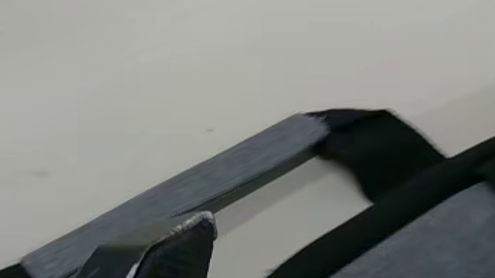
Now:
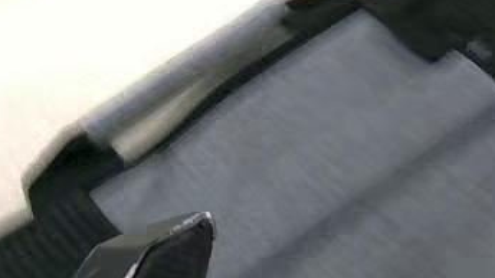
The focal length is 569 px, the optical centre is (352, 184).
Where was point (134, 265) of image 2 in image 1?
on the gripper
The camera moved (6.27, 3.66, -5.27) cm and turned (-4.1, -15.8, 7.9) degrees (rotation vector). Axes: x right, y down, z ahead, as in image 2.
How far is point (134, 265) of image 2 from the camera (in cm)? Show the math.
Same point in image 1: it moves with the camera, so can't triangulate
Depth by eye ≈ 7.0 cm
